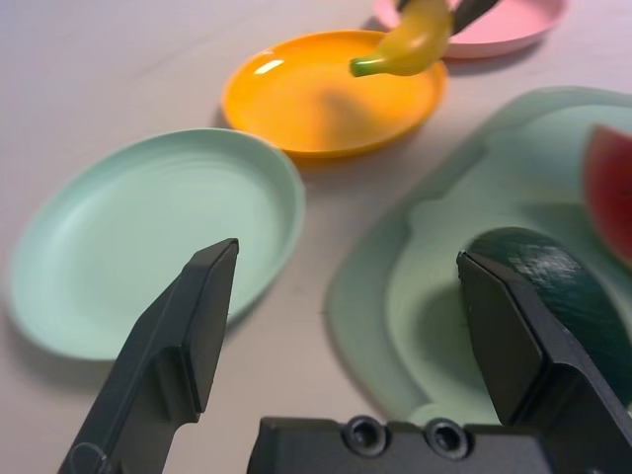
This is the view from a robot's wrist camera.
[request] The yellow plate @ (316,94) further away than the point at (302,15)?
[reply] no
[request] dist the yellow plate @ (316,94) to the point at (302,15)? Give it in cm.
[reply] ~20.3cm
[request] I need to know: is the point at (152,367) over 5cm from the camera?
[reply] yes
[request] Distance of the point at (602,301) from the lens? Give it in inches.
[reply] ~6.1in
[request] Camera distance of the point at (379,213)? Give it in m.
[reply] ~0.276m
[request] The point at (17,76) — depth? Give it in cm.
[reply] ~52.8cm
